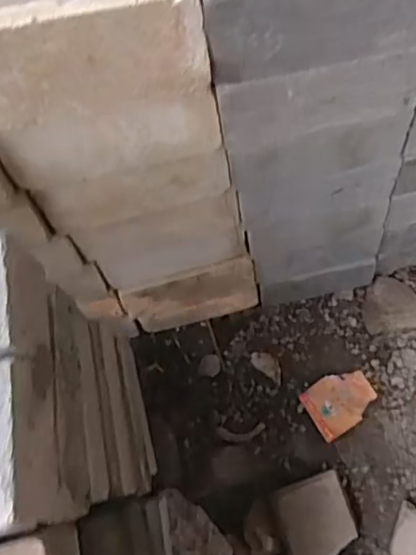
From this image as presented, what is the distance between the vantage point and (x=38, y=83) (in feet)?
1.42

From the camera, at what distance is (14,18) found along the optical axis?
0.38 m

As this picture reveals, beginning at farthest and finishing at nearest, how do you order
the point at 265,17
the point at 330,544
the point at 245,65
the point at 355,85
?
the point at 330,544 > the point at 355,85 > the point at 245,65 > the point at 265,17

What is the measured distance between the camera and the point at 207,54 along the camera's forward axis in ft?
1.42

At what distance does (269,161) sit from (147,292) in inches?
12.91

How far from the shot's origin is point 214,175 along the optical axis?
0.62 m

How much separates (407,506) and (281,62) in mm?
702

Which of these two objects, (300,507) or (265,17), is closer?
(265,17)

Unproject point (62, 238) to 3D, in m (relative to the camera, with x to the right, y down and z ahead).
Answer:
(-0.165, -0.049, 0.673)

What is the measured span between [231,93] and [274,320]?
0.58 meters

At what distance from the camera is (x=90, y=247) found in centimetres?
71.7

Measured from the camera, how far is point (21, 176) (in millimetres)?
544

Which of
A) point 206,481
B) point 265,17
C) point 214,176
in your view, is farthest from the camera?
point 206,481

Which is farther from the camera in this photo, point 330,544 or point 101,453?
point 330,544

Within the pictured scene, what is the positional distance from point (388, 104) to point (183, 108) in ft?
0.69

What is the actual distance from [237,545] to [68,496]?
1.573ft

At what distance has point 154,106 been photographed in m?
0.47

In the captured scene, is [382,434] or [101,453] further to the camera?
[382,434]

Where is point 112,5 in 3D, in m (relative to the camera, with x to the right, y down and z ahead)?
(-0.065, -0.187, 0.380)

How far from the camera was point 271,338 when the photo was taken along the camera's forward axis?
100.2 cm

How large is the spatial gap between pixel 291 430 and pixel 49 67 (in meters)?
0.71

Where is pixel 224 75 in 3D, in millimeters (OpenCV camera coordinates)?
(14, -169, 463)

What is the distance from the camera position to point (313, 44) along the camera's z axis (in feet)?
1.46
